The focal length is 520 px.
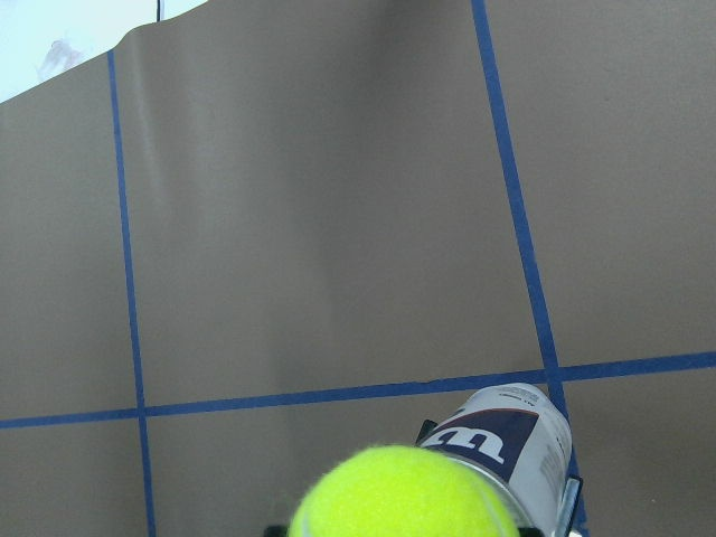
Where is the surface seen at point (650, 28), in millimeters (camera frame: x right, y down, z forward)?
(203, -165, 356)

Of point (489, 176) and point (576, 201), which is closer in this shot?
point (576, 201)

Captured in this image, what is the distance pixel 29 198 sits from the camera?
24.64 inches

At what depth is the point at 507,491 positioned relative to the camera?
0.190 meters

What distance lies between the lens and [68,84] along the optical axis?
608mm

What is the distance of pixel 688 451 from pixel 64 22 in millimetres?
921

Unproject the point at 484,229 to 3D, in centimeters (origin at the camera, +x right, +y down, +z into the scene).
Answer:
(9.7, -2.8, 39.6)

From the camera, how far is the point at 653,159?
0.351 metres

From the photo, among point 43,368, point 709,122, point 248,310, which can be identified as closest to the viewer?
point 709,122

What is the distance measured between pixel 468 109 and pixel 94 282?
1.431 feet

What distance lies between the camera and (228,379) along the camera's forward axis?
488 mm

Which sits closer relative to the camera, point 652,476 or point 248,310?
point 652,476

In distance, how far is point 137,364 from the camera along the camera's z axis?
53.8 cm

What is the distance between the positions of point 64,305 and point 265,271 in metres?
0.277

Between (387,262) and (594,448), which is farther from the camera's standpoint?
(387,262)

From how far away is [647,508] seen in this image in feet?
1.117

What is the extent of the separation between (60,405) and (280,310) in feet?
1.022

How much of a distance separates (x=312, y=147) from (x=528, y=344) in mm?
249

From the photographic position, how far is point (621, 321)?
35.4 centimetres

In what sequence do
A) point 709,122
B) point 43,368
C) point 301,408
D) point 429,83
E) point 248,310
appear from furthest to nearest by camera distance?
point 43,368 → point 248,310 → point 301,408 → point 429,83 → point 709,122

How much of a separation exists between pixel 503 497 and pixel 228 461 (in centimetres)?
35.9

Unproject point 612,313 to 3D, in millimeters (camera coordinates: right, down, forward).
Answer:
(176, 33, 356)

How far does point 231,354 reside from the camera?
0.489m
